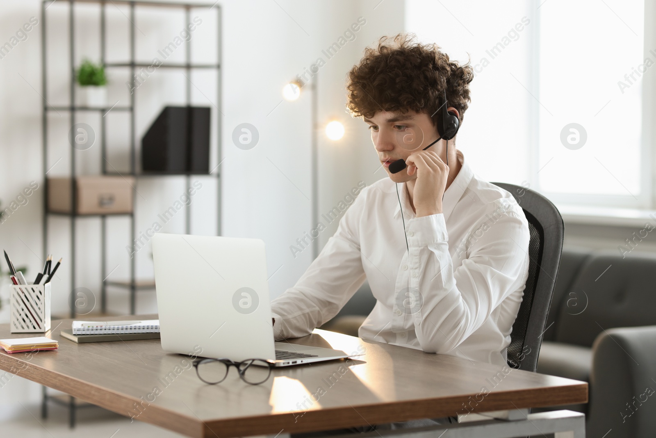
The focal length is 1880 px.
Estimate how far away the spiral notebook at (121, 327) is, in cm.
406.9
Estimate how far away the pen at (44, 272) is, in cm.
421.2
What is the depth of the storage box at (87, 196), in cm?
604.0
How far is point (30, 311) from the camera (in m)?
4.155
